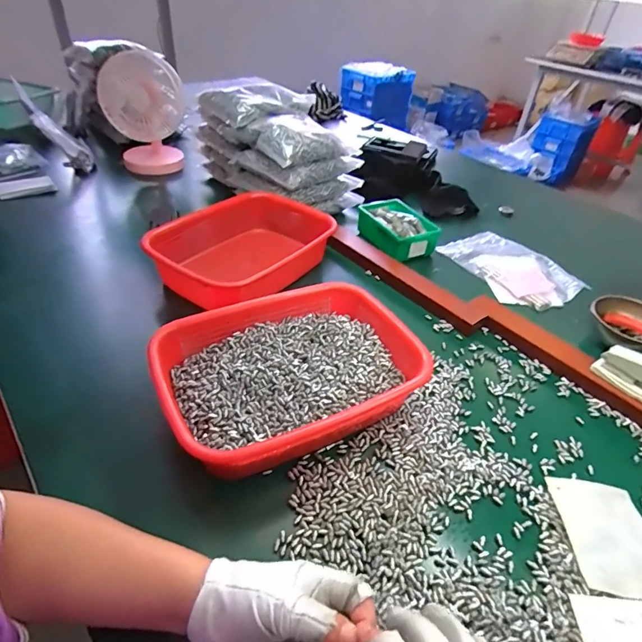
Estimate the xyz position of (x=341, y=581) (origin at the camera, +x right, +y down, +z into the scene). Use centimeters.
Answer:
(1.4, 18.4, 30.4)

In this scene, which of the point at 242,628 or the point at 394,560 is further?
the point at 394,560

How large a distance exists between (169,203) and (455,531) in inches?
35.73

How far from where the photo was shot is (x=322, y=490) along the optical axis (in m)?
0.429

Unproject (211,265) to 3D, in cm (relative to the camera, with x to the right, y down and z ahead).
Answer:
(-19.5, -9.8, 76.7)

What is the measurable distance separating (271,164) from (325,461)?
563 millimetres

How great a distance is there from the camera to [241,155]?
2.749 ft

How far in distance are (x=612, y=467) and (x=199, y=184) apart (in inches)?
37.04

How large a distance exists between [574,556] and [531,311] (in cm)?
40.4

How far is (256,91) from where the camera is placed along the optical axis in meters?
0.868

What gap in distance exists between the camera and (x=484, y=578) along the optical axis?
377 millimetres

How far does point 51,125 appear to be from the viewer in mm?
936

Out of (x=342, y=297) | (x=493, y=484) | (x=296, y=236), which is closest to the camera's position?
(x=493, y=484)

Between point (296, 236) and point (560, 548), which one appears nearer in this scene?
point (560, 548)

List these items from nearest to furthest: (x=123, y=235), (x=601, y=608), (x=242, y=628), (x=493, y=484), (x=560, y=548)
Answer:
1. (x=242, y=628)
2. (x=601, y=608)
3. (x=560, y=548)
4. (x=493, y=484)
5. (x=123, y=235)

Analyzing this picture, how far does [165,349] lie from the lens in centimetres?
49.5

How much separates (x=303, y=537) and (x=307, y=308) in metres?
0.284

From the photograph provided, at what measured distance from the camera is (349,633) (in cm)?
27.1

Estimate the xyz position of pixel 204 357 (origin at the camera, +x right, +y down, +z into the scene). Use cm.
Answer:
(-13.8, 4.3, 51.0)

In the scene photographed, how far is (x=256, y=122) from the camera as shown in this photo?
817mm

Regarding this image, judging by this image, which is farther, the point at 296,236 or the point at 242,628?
the point at 296,236

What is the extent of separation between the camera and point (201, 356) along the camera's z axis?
51.3 cm

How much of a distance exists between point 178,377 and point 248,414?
99 millimetres
